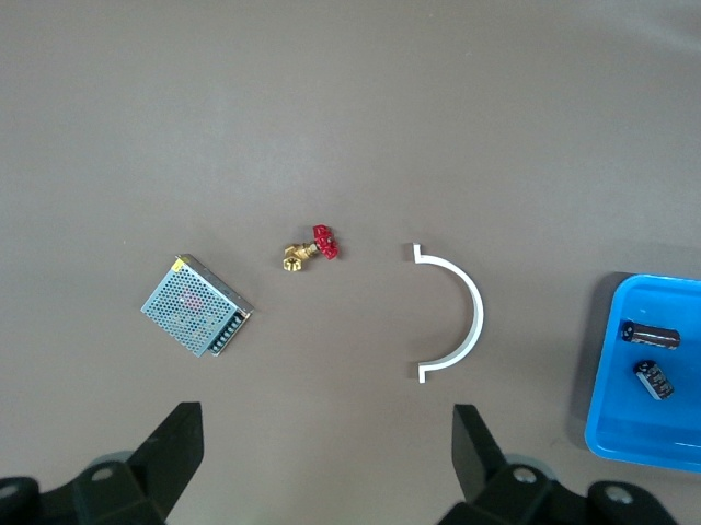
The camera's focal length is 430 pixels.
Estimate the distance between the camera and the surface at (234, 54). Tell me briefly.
Roughly 588 mm.

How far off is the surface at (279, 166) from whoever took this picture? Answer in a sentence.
It's about 603 mm away.

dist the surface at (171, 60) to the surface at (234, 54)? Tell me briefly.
93 mm or so.

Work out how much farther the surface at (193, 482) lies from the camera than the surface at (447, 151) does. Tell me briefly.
96 mm more distance.

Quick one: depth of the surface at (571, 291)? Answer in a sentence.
That's 594 mm.

